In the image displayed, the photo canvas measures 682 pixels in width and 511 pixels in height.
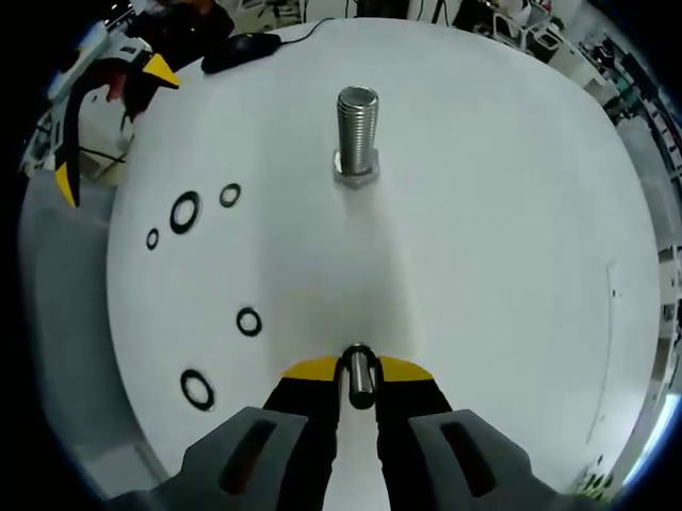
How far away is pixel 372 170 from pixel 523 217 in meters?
0.129

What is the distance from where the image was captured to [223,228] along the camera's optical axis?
141mm

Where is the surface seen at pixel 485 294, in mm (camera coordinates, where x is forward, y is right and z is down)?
(132, 92, 23)

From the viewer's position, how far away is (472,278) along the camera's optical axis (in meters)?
0.134

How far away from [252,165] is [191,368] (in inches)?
6.38

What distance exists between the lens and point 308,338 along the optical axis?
0.424 ft

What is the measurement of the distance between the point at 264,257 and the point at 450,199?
13.1 cm

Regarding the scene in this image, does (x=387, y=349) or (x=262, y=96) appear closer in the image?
(x=387, y=349)

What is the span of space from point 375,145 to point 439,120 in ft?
0.221

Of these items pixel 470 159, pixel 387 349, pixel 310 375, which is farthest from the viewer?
pixel 470 159

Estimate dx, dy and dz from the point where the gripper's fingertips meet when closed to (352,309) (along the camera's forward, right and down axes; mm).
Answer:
(6, -2, -32)

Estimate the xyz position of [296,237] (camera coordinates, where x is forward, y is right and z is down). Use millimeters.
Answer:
(139, -33, -14)

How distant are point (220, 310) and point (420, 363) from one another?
0.443ft

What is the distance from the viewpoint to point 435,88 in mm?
163

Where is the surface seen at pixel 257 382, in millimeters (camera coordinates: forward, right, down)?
(124, -61, 81)

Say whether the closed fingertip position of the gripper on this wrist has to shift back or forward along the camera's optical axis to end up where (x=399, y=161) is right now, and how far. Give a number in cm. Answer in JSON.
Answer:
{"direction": "forward", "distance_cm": 2.2}

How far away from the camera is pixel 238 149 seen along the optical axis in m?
0.152

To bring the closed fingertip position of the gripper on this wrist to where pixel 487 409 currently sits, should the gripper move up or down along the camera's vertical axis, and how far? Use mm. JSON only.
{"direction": "down", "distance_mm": 50}

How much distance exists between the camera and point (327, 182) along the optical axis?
145 millimetres

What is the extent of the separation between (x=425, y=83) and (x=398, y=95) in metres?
0.043

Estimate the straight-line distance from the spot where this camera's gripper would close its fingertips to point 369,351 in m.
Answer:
0.010

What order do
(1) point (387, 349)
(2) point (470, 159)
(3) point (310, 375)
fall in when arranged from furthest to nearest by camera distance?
(2) point (470, 159)
(1) point (387, 349)
(3) point (310, 375)

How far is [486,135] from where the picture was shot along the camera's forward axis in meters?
0.154

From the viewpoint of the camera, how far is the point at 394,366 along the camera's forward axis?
0.093 m

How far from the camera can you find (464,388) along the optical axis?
122mm

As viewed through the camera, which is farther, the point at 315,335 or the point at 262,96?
the point at 262,96
